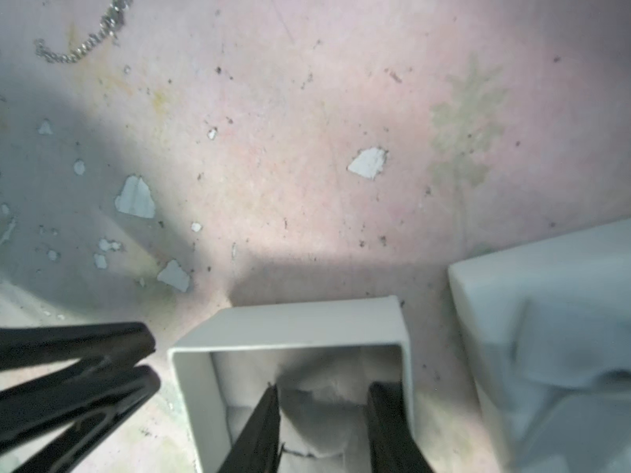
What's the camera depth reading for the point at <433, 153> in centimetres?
~8.8 cm
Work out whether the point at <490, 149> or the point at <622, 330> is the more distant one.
the point at <490, 149>
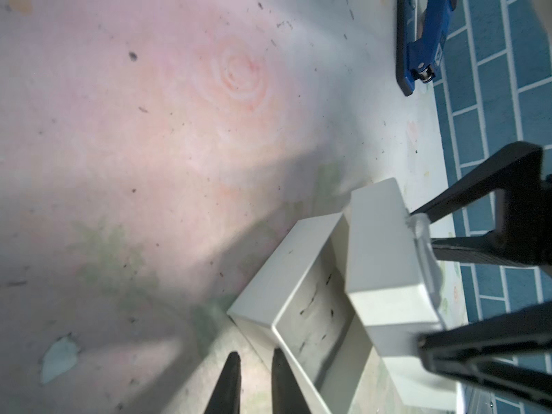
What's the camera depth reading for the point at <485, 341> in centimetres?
~8.3 cm
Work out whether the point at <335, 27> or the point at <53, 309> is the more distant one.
the point at <335, 27>
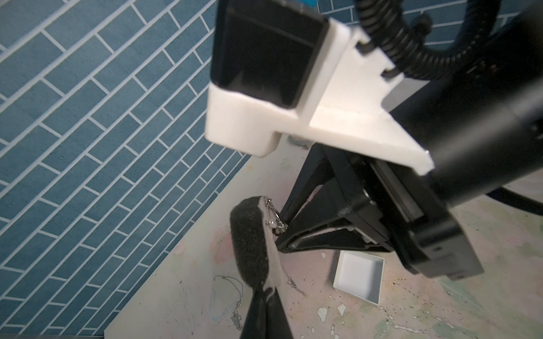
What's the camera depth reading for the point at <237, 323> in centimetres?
~40.1 cm
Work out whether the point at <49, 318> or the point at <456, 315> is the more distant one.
the point at <49, 318>
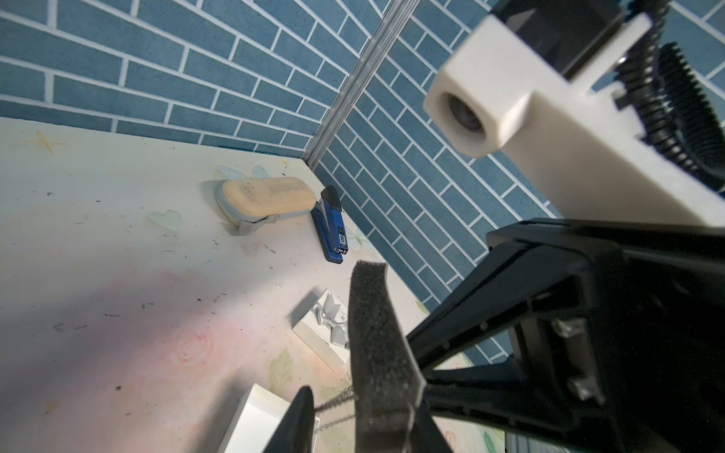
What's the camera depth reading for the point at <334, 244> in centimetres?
~45.7 cm
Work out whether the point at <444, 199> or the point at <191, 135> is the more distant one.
the point at <444, 199>
